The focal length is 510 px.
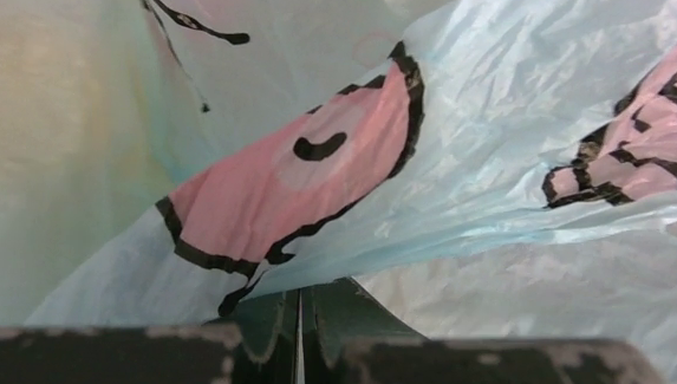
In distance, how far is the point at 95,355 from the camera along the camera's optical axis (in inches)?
1.26

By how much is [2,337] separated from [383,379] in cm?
2.5

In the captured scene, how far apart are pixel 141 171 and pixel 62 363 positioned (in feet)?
0.447

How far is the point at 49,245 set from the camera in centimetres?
15.9

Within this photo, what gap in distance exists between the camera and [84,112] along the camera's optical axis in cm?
15.6

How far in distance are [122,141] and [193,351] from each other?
141 mm

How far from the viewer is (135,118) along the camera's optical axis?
158 millimetres

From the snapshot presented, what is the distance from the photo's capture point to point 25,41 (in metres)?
0.149

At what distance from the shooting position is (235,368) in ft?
0.118

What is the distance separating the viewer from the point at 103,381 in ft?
0.102

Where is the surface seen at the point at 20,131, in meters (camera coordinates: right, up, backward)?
(-0.100, 0.019, -0.154)

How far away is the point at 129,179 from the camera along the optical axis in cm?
15.9

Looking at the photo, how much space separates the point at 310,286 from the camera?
0.325 ft

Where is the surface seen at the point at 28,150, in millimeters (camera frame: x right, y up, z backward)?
(-98, 13, -155)

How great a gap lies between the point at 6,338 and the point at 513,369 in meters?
0.033

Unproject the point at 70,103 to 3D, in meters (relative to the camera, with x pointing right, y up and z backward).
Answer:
(-0.084, 0.028, -0.155)

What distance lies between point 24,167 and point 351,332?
0.131 m

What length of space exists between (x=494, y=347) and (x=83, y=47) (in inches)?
6.25
